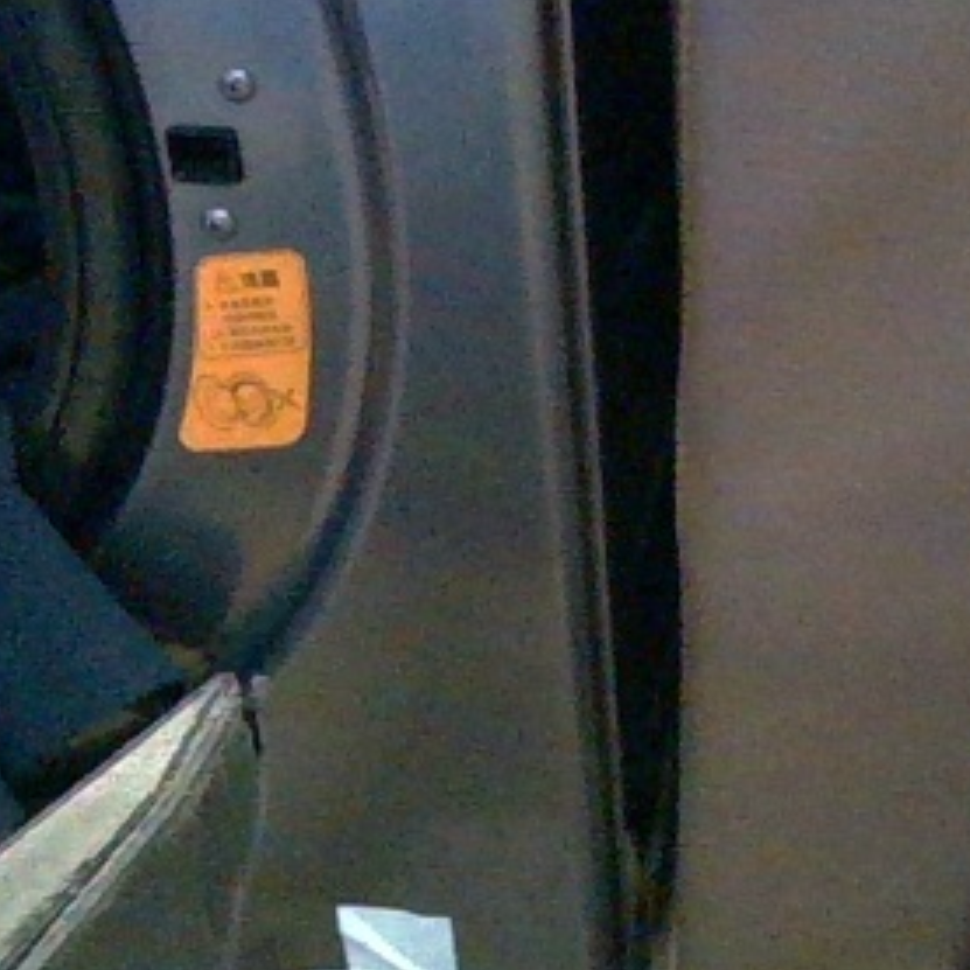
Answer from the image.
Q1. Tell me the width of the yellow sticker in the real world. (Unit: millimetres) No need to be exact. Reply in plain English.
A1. Just about 32 millimetres.

